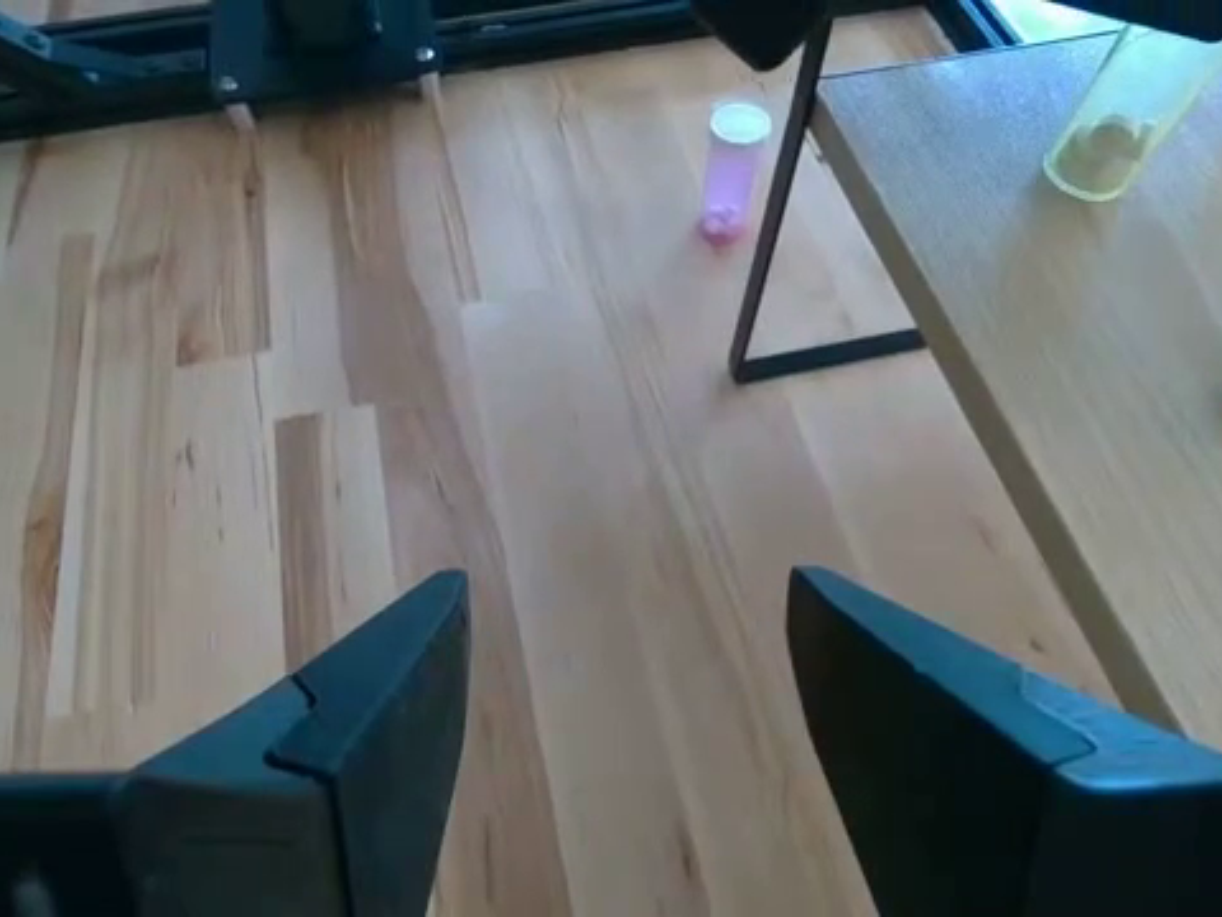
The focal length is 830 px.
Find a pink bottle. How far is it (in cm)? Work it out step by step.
Position in the image: (742, 126)
Edge pixels: (726, 242), (743, 103)
Span in the image = √((743 - 726)² + (242 - 103)²) = 140 px
Physical span ≈ 6.7 cm
Distance from the camera = focal length × physical span / span in the image = 830 × 6.7 / 140 = 39.7 cm
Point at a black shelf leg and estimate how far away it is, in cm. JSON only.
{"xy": [833, 355], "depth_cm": 37.1}
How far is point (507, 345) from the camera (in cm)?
38.0
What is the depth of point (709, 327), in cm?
38.3
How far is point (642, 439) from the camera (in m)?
0.353
